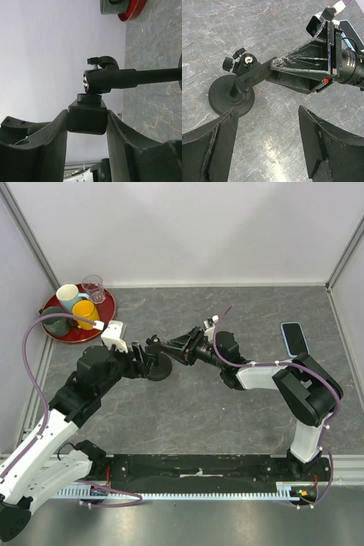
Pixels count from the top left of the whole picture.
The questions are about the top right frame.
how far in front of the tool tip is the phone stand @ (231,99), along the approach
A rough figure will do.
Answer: 5 inches
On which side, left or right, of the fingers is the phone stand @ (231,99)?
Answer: Left
